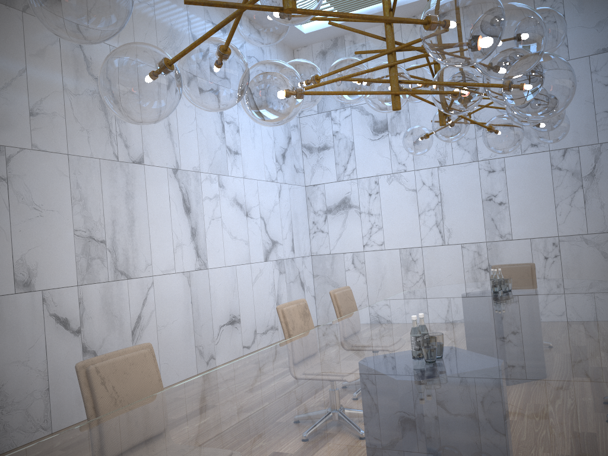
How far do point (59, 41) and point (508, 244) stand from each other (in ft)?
21.2

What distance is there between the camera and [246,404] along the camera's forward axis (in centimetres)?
208

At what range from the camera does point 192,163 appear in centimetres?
667

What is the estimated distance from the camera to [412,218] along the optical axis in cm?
858

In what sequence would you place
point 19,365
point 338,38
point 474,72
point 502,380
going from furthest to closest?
point 338,38 → point 19,365 → point 474,72 → point 502,380

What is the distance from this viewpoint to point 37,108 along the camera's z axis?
4760 mm

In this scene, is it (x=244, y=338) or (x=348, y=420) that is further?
(x=244, y=338)

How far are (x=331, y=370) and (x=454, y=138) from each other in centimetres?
222

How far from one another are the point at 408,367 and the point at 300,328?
6.07 ft

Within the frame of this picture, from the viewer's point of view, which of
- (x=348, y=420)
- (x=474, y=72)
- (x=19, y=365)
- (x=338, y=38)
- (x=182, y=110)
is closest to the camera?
(x=348, y=420)

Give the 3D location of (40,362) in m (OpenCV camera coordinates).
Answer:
(-2.28, 1.16, 4.56)

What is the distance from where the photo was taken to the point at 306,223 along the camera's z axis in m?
9.35

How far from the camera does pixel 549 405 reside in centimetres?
176

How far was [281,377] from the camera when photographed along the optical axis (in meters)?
2.45

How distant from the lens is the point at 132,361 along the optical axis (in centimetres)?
267

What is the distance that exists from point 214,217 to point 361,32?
472 cm

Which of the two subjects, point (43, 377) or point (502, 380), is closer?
point (502, 380)

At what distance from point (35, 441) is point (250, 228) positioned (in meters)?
4.03

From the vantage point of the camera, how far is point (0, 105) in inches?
175

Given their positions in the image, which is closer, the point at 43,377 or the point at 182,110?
the point at 43,377

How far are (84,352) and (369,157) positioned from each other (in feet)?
18.4

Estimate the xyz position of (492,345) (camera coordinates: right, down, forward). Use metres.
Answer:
(0.98, 0.61, 2.74)

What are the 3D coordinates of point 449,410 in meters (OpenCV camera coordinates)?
(0.50, 0.62, 1.80)
